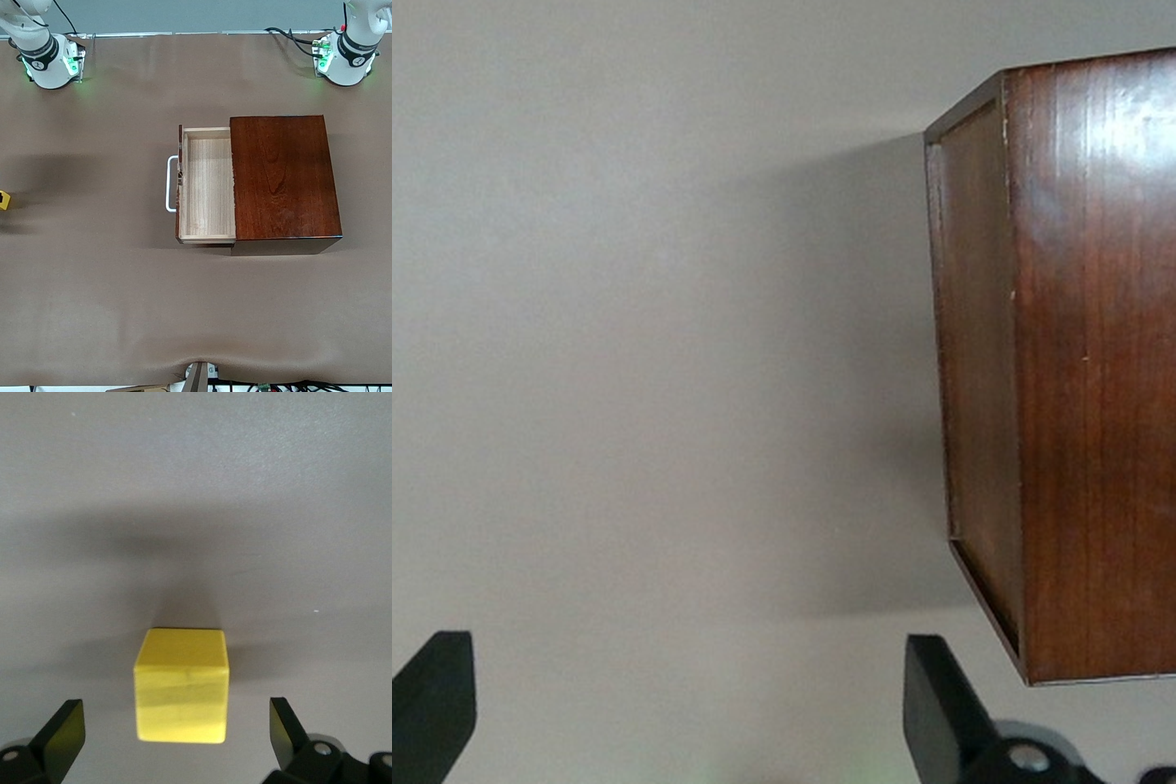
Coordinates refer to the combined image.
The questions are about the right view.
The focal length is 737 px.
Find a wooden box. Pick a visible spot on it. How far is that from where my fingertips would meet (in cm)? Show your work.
Where the fingertips would meet: at (688, 673), depth ≈ 16.4 cm
Wooden box: at (1146, 351), depth ≈ 38.6 cm
Ahead = object depth - fingertip depth = 38.6 - 16.4 = 22.2 cm
Right of the fingertips ≈ 22.8 cm
Down from the fingertips ≈ -8.6 cm
Total distance = sqrt(ahead^2 + right^2 + down^2) = sqrt(22.2^2 + 22.8^2 + (-8.6)^2) = 33.0 cm
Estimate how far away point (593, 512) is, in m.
0.65
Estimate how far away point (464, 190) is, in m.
0.60
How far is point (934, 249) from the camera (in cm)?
57.5
